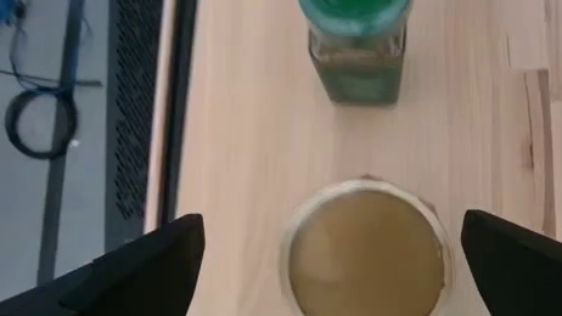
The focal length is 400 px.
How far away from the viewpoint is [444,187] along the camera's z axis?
0.743 feet

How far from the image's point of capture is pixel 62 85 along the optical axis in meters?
1.509

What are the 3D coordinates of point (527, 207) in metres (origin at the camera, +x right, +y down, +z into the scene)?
(0.224, 0.045, 0.343)

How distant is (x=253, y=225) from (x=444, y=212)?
117mm

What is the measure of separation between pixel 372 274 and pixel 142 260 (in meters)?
0.078

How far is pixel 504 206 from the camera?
34.8 centimetres

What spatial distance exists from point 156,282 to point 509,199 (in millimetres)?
357

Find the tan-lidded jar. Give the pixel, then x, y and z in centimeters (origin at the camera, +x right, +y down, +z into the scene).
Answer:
[365,261], at (2.8, 3.4, 12.8)

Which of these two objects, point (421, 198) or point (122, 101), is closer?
point (421, 198)

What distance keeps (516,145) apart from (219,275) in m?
0.290

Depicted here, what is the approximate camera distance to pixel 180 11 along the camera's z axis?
0.440 meters

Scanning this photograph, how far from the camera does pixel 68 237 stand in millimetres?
1425

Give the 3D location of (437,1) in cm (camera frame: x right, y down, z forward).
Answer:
(9.9, -9.9, 24.3)

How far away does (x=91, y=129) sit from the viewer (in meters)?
1.458

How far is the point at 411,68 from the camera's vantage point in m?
0.241

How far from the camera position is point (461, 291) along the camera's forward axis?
0.711 ft

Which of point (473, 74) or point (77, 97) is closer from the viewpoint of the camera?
point (473, 74)

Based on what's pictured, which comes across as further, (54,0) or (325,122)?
(54,0)
